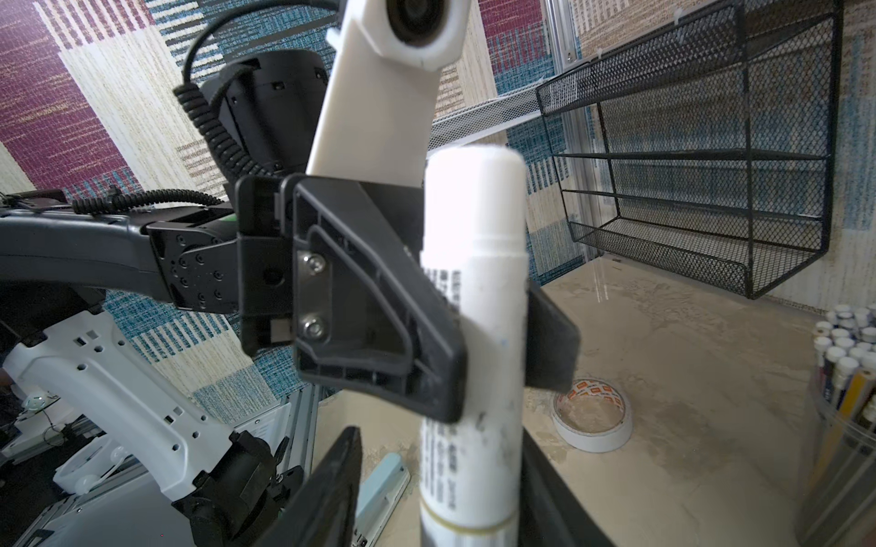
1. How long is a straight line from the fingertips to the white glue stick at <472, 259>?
Around 6.3 cm to the white glue stick at <472, 259>.
